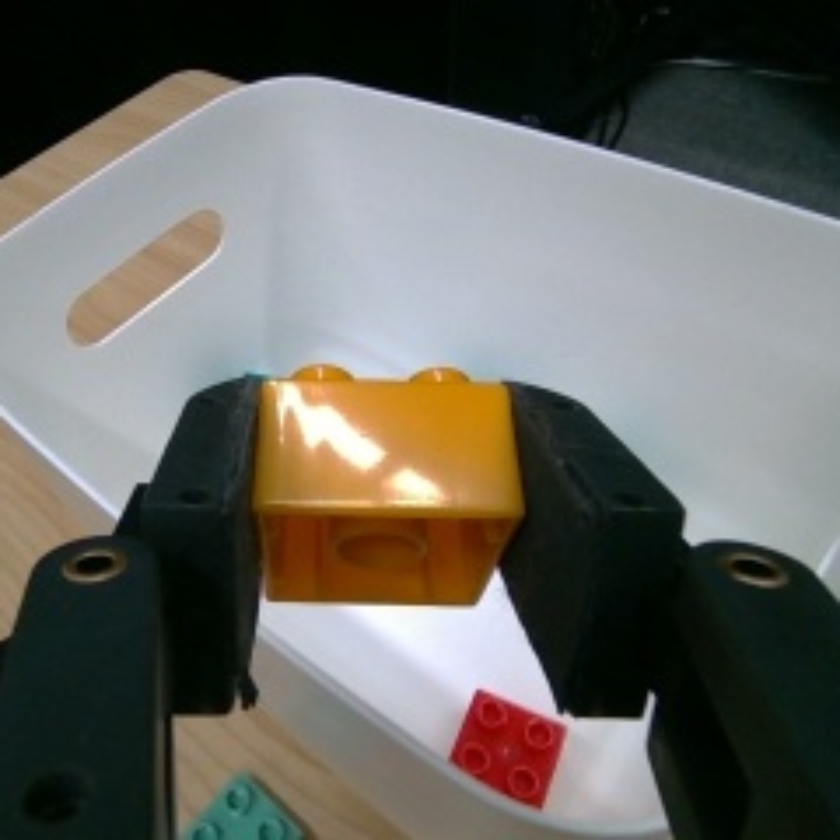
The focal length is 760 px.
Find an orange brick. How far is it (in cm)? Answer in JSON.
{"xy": [383, 491], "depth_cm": 9.3}
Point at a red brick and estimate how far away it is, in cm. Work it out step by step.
Position in the image: (505, 743)
Opposite edges: (459, 730), (553, 767)
Span in the image = sqrt((553 - 459)^2 + (767 - 730)^2) = 101 px
Physical span: about 3.1 cm
Distance from the camera = focal length * physical span / span in the image = 760 * 3.1 / 101 = 23.3 cm
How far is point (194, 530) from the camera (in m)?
0.074
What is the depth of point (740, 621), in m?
0.063
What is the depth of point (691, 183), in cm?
22.2
